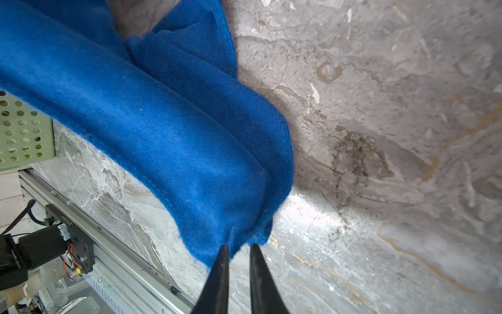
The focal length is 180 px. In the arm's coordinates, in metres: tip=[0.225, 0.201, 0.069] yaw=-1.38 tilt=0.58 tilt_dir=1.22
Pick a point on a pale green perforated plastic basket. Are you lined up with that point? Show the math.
Pale green perforated plastic basket: pixel (32, 120)
Spot straight below the gripper: (264, 218)
Offset right in the picture ≈ -0.420 m
Offset up in the picture ≈ 0.065 m
Picture right, in the arm's axes = (cos(yaw), sin(yaw)) = (cos(-1.38), sin(-1.38)) = (0.190, -0.982)
Picture up, in the arm's axes = (-sin(yaw), cos(yaw)) = (0.982, 0.190)
Move = offset right × picture right + offset up × picture up = -0.420 × (0.190, -0.982) + 0.065 × (0.982, 0.190) = (-0.016, 0.425) m
New position = tip + move = (0.225, 0.201) + (-0.016, 0.425) = (0.209, 0.626) m
Length of the move = √((-0.016)² + 0.425²) = 0.425 m
Lined up (within 0.02 m)? 0.425 ≥ 0.02, so no
